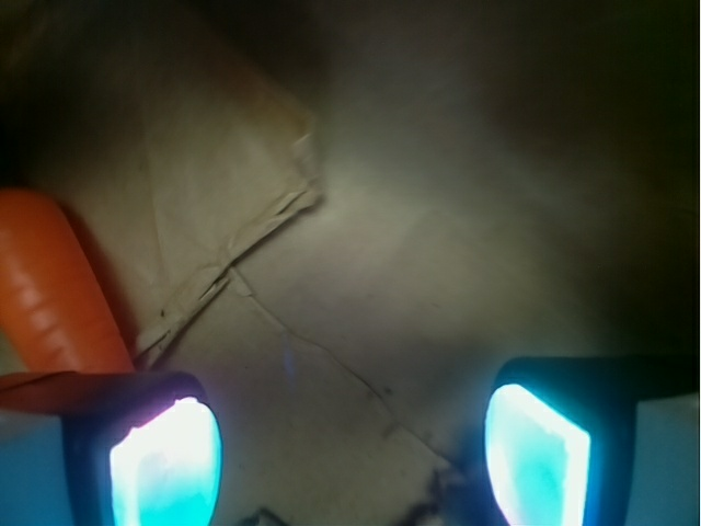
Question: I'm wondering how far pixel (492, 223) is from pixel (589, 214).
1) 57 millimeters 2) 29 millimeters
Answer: 2) 29 millimeters

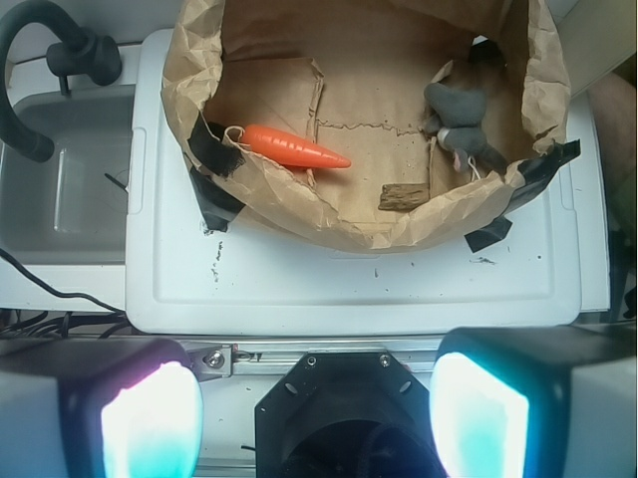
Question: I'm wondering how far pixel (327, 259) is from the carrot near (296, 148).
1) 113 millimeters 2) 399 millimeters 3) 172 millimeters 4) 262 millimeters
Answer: 1) 113 millimeters

